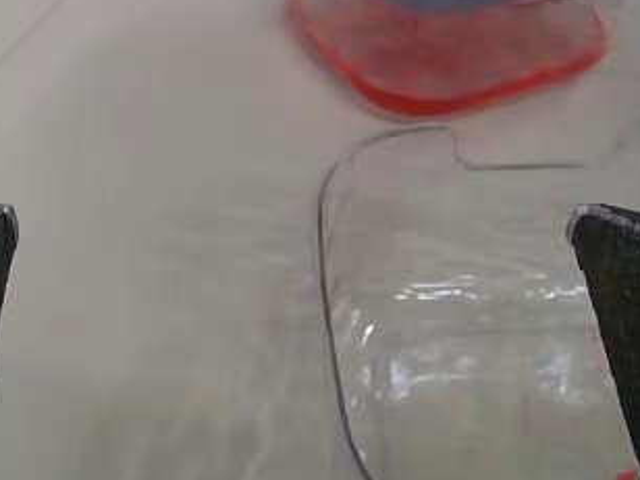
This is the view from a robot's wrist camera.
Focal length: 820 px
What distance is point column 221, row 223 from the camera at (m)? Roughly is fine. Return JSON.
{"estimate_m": 0.33}

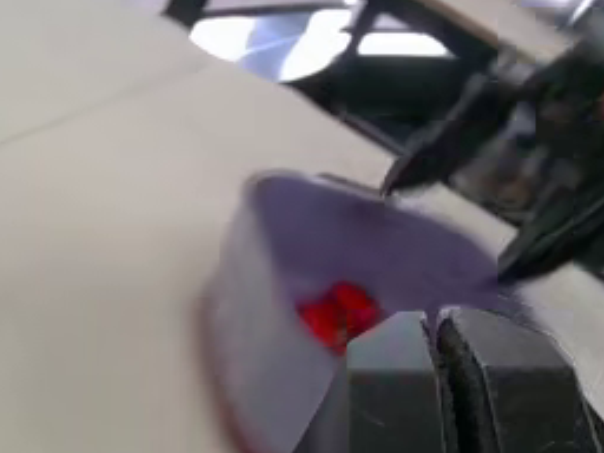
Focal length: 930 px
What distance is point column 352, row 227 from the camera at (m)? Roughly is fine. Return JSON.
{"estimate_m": 0.45}

